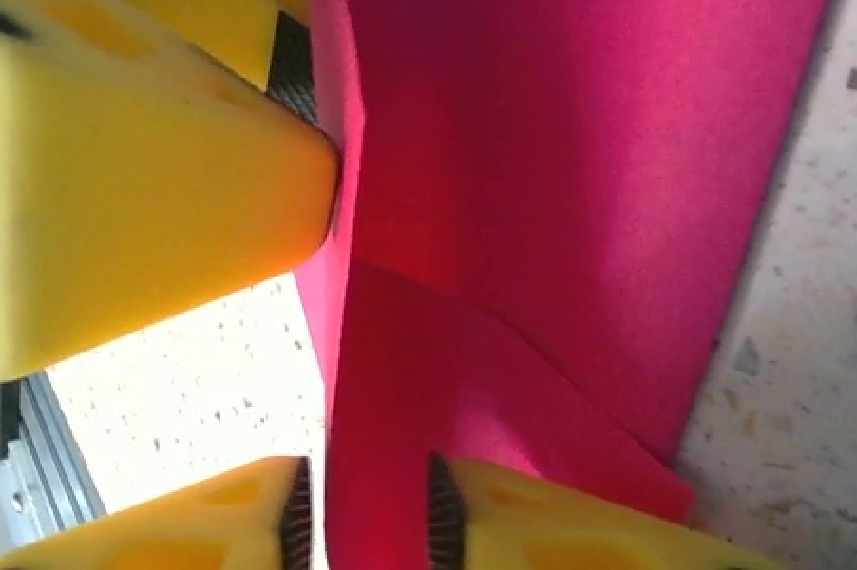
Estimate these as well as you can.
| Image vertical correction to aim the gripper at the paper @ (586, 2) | up |
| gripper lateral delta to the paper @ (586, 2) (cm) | right: 2.5 |
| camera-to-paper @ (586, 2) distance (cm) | 8.7 |
